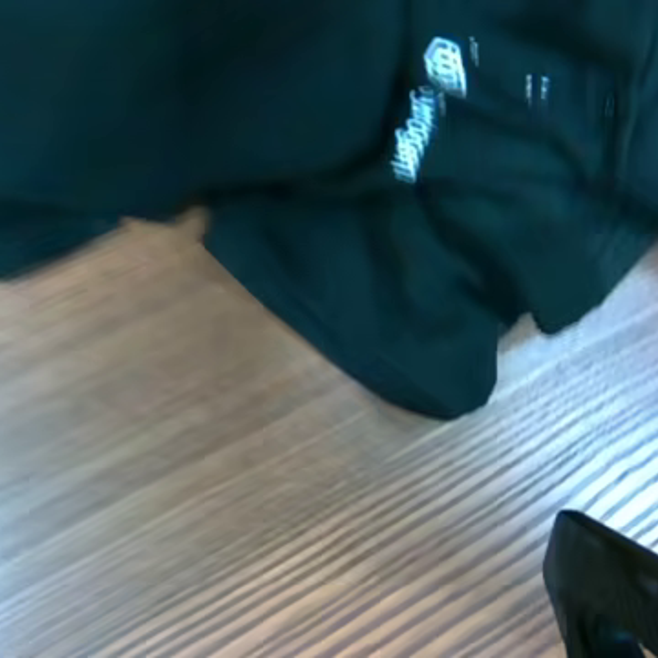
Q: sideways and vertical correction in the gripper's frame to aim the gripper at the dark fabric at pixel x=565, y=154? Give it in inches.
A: Right: 5.7 inches and up: 0.9 inches.
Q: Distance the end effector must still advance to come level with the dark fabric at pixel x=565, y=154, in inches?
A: Roughly 8.6 inches.
